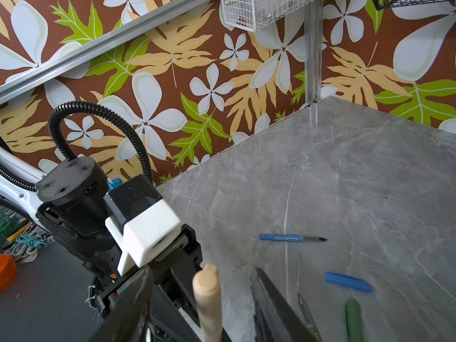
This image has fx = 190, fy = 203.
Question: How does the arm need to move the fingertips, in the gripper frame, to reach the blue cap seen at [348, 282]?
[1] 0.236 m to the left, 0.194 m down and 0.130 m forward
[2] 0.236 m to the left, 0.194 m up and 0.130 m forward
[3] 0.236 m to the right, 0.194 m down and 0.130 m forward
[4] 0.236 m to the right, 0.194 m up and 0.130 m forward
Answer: [3]

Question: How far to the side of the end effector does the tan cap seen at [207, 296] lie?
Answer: 0.004 m to the right

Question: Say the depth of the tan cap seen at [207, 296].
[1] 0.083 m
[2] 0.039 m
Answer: [1]

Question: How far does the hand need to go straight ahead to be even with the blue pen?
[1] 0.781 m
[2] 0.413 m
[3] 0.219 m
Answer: [3]

